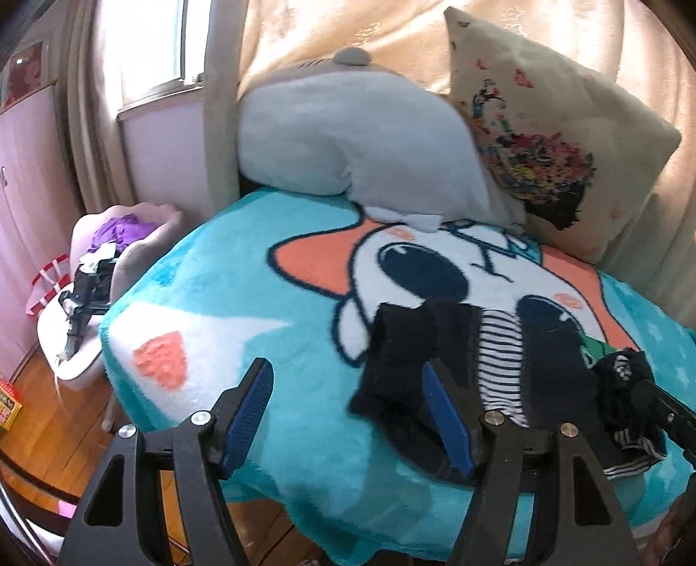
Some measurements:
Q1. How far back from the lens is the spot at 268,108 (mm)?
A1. about 314 mm

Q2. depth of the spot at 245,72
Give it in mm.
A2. about 320 mm

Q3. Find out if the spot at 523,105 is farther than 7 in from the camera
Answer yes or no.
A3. yes

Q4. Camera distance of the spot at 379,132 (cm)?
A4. about 28.9 cm

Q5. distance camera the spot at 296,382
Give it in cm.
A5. about 17.8 cm

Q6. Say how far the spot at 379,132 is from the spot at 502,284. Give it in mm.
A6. about 226 mm

